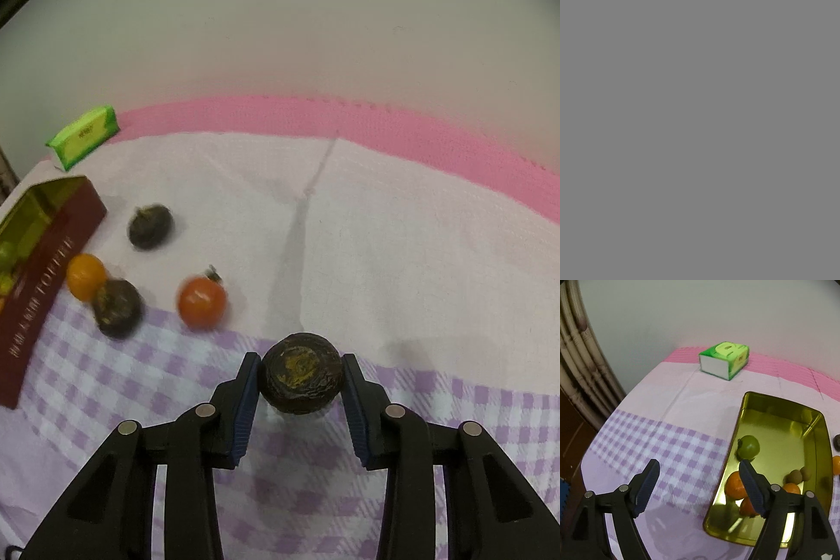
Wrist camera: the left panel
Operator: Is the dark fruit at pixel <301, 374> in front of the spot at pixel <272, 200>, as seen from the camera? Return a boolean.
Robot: True
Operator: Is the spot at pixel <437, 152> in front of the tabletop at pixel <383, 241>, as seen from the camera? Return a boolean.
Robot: False
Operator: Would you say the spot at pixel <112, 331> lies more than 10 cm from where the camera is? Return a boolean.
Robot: True
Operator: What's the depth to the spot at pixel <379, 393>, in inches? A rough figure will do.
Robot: 3 in.
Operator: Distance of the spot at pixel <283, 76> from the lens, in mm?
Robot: 348 mm.
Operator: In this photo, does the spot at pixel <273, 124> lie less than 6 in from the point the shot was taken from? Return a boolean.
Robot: False
